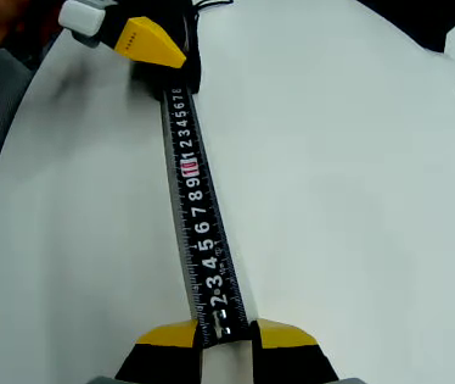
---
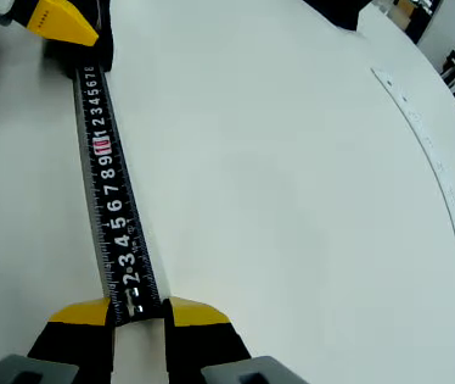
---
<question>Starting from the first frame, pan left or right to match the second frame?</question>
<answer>right</answer>
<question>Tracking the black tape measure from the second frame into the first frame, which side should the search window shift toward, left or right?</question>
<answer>right</answer>
